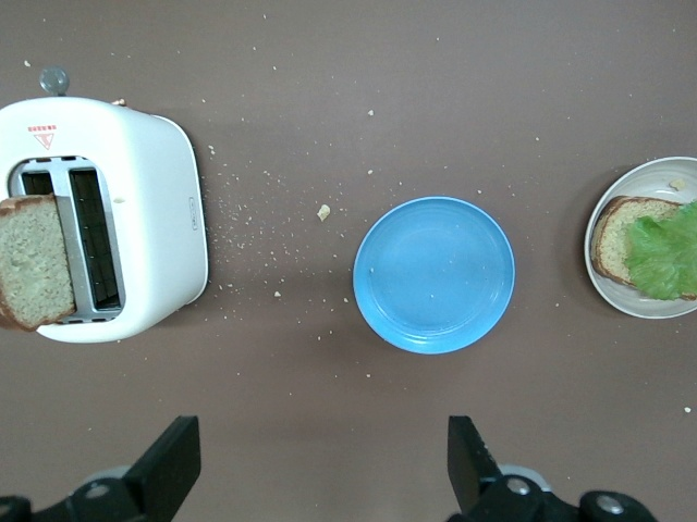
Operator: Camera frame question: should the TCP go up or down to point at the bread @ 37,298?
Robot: Up
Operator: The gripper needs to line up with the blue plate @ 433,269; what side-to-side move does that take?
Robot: Right 11.2 cm
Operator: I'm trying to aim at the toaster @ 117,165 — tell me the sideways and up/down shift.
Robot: Left 19.2 cm and up 13.0 cm
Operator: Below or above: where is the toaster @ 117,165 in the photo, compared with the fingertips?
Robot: Above
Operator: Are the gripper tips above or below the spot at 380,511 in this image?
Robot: Above
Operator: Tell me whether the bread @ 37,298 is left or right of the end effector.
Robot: Left
